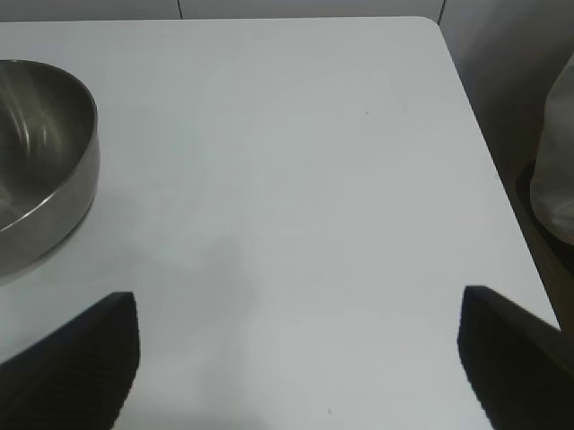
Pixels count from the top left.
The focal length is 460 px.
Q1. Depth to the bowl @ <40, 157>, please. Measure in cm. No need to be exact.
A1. 45 centimeters

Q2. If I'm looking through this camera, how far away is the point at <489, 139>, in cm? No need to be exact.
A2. 86 centimeters

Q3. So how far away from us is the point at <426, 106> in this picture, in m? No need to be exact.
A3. 0.54 meters

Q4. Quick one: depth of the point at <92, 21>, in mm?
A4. 645 millimeters

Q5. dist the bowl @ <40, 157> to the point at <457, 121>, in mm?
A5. 439 millimeters

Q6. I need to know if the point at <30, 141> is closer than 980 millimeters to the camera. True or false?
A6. True

